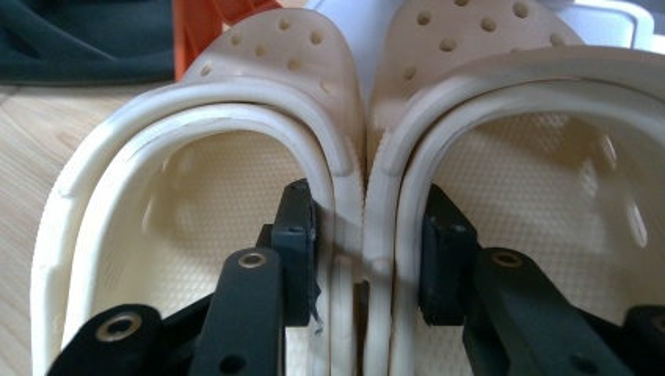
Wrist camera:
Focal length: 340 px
By my estimate, the spot at pixel (417, 246) is 8 cm from the camera.
The spot at pixel (110, 160) sits 9 cm from the camera.
Between the spot at pixel (94, 229) and the spot at pixel (140, 39), the one that lies farther from the camera is the spot at pixel (140, 39).
The camera sees the spot at pixel (585, 107) at a depth of 8 cm.
From the lens, the spot at pixel (105, 185) is about 9 cm away.
The segment joining the spot at pixel (140, 39) and the spot at pixel (94, 229) has a length of 23 cm.
